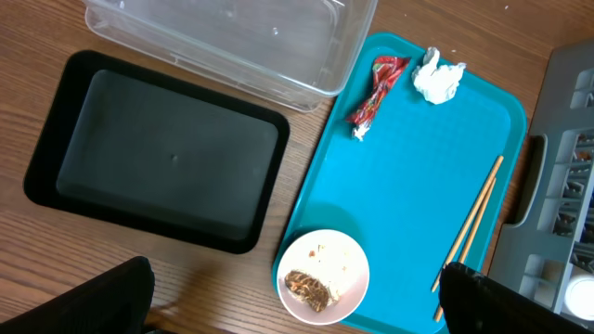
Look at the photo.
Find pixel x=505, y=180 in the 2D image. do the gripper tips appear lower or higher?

Lower

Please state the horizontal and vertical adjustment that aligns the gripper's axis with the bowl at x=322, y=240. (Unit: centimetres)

Right by 3.4 cm, down by 19.7 cm

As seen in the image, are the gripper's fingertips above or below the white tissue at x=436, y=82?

Below

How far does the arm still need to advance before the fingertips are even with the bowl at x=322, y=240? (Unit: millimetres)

254 mm

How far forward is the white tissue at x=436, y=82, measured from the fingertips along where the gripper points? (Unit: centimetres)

36.9 cm

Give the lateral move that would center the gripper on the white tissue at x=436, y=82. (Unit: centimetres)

Right by 19.8 cm

